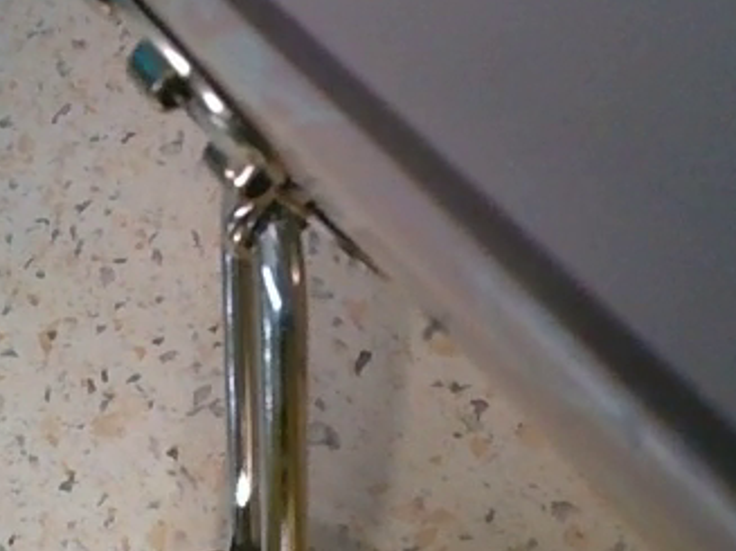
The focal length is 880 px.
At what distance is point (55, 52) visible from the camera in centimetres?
16.4

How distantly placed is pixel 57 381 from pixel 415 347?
2.44 inches

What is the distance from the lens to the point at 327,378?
12.7 centimetres

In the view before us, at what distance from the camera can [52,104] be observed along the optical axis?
0.161m

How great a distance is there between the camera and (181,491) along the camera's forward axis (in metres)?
0.129

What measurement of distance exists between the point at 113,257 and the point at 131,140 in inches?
0.84

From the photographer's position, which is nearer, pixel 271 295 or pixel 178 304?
pixel 271 295

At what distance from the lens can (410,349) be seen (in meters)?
0.124

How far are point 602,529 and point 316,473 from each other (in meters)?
0.038

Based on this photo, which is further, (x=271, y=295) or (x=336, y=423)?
(x=336, y=423)

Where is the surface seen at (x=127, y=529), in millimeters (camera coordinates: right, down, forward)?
(-37, 39, 131)

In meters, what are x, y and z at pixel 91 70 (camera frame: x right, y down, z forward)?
(-0.051, -0.038, 0.160)

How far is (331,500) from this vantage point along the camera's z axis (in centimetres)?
12.1

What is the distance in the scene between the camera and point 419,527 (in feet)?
0.382

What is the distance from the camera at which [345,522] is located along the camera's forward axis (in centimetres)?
12.0

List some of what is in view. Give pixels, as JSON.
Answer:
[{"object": "pink tin", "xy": [615, 122]}, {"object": "hasp", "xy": [248, 199]}]
